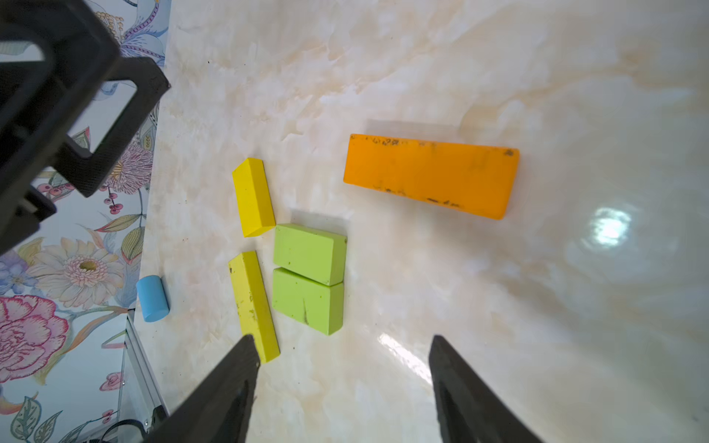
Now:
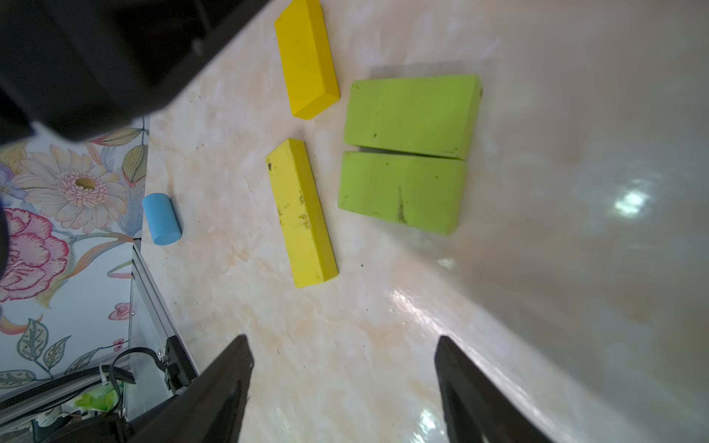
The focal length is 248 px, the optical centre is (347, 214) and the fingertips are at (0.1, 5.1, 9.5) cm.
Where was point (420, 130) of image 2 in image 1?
[311, 265]
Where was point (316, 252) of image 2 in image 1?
[261, 339]
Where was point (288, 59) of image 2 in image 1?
[240, 199]
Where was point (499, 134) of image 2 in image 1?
[358, 266]
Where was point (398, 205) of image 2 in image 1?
[303, 312]
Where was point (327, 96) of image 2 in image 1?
[264, 228]
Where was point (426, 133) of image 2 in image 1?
[314, 267]
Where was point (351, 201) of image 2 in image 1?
[278, 305]
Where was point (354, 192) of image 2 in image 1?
[279, 299]
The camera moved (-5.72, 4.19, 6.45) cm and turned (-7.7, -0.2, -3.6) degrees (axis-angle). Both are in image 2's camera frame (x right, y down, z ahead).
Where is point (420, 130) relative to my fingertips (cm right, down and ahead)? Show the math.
Match in image 1: (311, 265)
Lens distortion: small
Without the rotation = (311, 265) rotated by (7.7, 0.2, 3.6) degrees = (310, 229)
Shift in x = 310 − 420 = -110 px
Pixels from centre = 310 − 347 = -37 px
Depth = (focal length × move right − pixels from centre × move ahead) ÷ shift = (248 × (-5.72) − (-37) × 6.45) ÷ (-110) = (-1418.56 − (-238.65)) ÷ (-110) = -1179.91 ÷ (-110) = 10.7 cm
Right of the camera ≈ 3.2 cm
Down from the camera ≈ -3.4 cm
From the fingertips = (right, down, depth) − fingertips = (3.2, -3.4, 10.7) − (0.1, 5.1, 9.5) = (3.1, -8.5, 1.2) cm
Between the fingers? no
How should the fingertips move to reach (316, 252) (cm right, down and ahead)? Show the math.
Match in image 1: (261, 339)
Lens distortion: small
Without the rotation = (261, 339) rotated by (7.7, 0.2, 3.6) degrees = (260, 294)
Shift in x = 260 − 316 = -56 px
Pixels from centre = 260 − 347 = -87 px
Depth = (focal length × move right − pixels from centre × move ahead) ÷ shift = (248 × (-5.72) − (-87) × 6.45) ÷ (-56) = (-1418.56 − (-561.15)) ÷ (-56) = -857.41 ÷ (-56) = 15.3 cm
Right of the camera = (x − centre x) × depth ÷ focal length = (316 − 347) × 15.3 ÷ 248 = -1.9 cm
Down from the camera = (y − centre y) × depth ÷ focal length = (252 − 214) × 15.3 ÷ 248 = 2.3 cm
From the fingertips = (right, down, depth) − fingertips = (-1.9, 2.3, 15.3) − (0.1, 5.1, 9.5) = (-2.0, -2.8, 5.8) cm
Between the fingers? no
